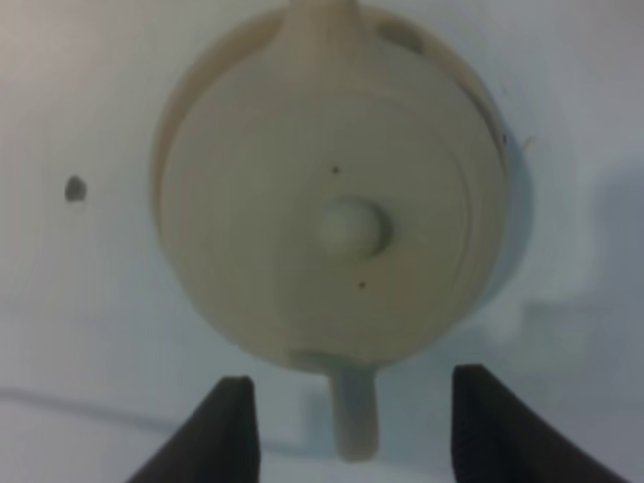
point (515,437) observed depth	90 mm
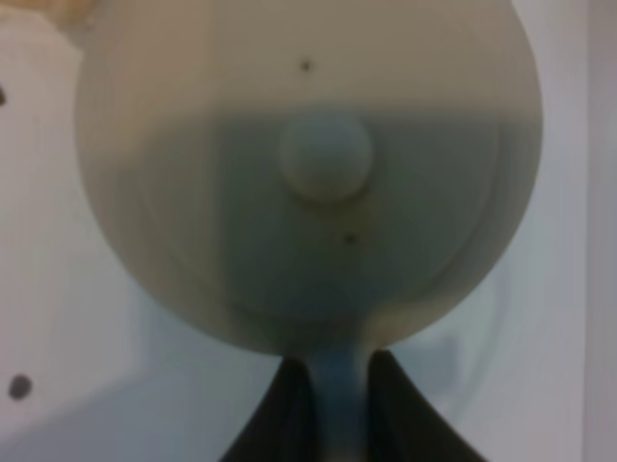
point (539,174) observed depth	277 mm
